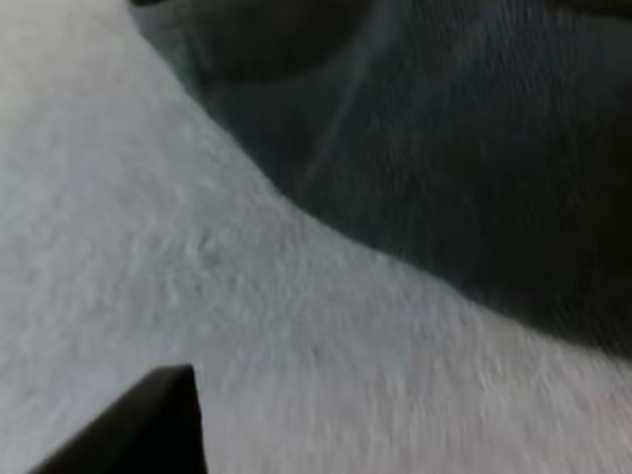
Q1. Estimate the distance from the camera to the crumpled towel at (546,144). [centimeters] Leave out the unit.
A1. 26.9

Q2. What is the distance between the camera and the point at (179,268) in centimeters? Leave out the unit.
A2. 33.0

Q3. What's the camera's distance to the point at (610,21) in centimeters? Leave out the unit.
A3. 27.3

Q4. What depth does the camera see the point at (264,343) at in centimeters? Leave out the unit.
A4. 30.7

